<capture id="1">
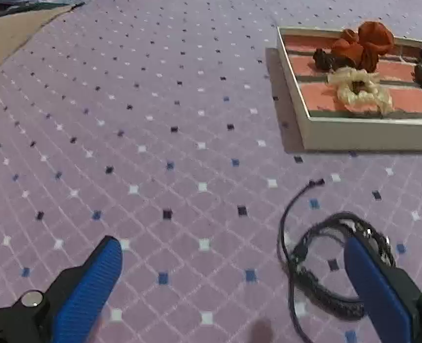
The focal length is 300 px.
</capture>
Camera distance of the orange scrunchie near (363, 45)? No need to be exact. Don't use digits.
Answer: Thirty-four centimetres.
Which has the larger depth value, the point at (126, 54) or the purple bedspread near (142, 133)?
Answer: The point at (126, 54).
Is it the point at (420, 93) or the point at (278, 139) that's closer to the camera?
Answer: The point at (278, 139).
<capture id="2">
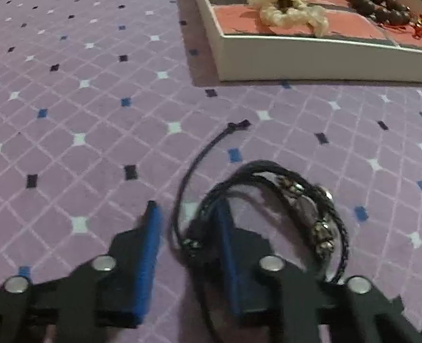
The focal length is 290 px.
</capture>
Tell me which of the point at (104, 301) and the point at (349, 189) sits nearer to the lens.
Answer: The point at (104, 301).
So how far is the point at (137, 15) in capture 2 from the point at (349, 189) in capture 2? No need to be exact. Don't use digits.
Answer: Twenty-three centimetres.
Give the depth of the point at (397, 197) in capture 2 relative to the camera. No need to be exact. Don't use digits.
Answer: Fourteen centimetres.
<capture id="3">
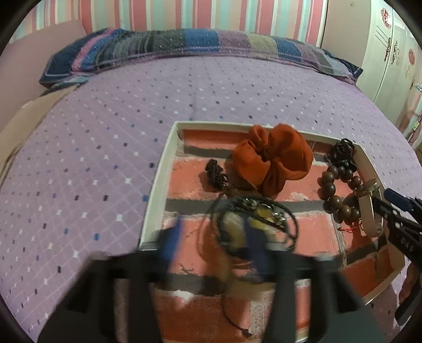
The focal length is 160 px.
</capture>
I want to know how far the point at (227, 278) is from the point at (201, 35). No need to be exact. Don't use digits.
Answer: Ninety-one centimetres.
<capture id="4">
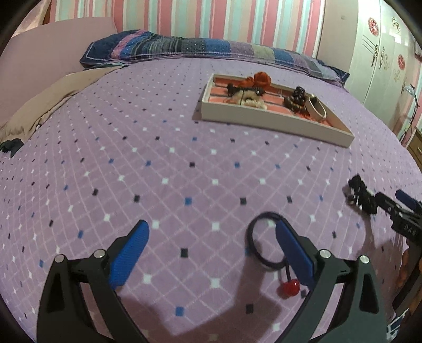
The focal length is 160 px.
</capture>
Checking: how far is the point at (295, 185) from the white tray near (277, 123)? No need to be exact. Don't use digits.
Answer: Thirteen centimetres.
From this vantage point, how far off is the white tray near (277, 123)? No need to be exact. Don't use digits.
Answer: Twenty-six centimetres.
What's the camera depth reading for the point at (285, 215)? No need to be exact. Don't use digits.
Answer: Fifteen centimetres.
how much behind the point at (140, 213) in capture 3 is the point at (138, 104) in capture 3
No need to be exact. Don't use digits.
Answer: Fifteen centimetres.
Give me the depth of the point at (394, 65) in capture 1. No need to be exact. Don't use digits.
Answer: Thirty-eight centimetres.
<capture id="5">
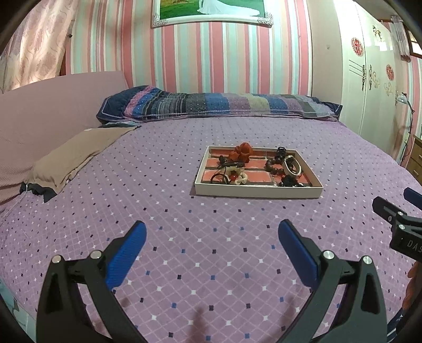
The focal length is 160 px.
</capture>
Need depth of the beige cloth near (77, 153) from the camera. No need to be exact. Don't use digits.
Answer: Fifty-nine centimetres.
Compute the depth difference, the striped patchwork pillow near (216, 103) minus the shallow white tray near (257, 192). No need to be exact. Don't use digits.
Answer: Seventy-eight centimetres.
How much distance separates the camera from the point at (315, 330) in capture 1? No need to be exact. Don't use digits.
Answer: Fifteen centimetres.
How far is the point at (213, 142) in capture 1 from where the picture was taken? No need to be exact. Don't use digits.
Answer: Twenty-seven centimetres.
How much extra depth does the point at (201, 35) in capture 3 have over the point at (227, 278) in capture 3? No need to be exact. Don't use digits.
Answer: Forty-seven centimetres.
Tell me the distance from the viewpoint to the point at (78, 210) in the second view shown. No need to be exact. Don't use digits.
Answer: Thirteen centimetres.
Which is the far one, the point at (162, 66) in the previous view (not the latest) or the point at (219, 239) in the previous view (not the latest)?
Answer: The point at (162, 66) in the previous view (not the latest).
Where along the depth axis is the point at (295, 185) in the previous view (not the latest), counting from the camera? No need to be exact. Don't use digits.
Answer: Eighteen centimetres.
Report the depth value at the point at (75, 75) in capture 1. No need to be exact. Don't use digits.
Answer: Forty centimetres.
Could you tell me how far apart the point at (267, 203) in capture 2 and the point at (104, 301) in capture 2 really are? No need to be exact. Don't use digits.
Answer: Nine centimetres.
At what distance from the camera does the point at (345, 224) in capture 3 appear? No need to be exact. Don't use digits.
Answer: Fifteen centimetres.
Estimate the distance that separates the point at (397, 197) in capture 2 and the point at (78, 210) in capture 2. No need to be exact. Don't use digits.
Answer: Seventeen centimetres.
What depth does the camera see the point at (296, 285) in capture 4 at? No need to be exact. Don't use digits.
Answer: Ten centimetres.
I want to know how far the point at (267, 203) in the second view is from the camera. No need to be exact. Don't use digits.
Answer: Fourteen centimetres.
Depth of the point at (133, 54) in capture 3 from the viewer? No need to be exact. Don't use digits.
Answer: Fifty-eight centimetres.
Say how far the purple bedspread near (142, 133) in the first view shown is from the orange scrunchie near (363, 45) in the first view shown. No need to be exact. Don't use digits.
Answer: Thirty centimetres.
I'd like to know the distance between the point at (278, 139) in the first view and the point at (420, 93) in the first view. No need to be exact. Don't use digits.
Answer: Twenty-three centimetres.
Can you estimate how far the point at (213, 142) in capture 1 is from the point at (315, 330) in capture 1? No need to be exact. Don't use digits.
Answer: Eighteen centimetres.
